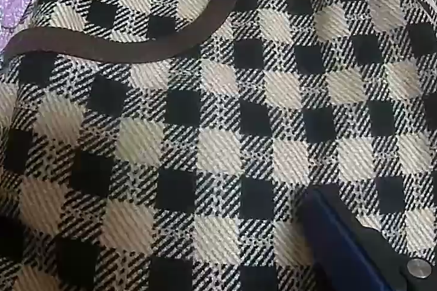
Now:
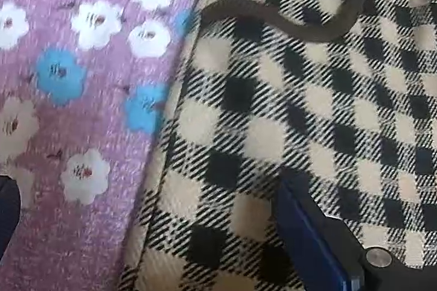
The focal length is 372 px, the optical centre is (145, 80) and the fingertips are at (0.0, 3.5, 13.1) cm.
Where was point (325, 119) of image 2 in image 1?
[145, 166]
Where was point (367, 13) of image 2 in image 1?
[242, 8]
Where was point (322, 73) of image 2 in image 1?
[151, 102]
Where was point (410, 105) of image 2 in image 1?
[304, 124]
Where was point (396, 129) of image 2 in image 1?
[273, 165]
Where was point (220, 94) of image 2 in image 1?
[3, 151]
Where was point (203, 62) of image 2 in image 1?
out of view
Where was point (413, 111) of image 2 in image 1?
[308, 132]
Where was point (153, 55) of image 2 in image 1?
out of view
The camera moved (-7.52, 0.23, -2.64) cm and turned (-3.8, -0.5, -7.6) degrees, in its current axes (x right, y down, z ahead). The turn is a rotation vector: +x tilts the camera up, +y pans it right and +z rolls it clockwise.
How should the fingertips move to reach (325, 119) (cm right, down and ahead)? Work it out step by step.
In image 1: (145, 166)
Lens distortion: too large to triangulate
Depth by eye ≈ 14.0 cm
Right of the camera ≈ 7.4 cm
Down from the camera ≈ 1.6 cm
Offset = (right, down, depth) − fingertips = (7.4, 1.6, 14.0) − (0.0, 3.5, 13.1) = (7.4, -1.9, 0.9) cm
If I closed now, would that point be between the fingertips? no
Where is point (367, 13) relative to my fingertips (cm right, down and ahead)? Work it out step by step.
In image 1: (242, 8)
Lens distortion: too large to triangulate
Depth by eye ≈ 17.5 cm
Right of the camera ≈ 12.1 cm
Down from the camera ≈ -3.6 cm
Offset = (right, down, depth) − fingertips = (12.1, -3.6, 17.5) − (0.0, 3.5, 13.1) = (12.1, -7.1, 4.4) cm
If I closed now, would that point be between the fingertips? no
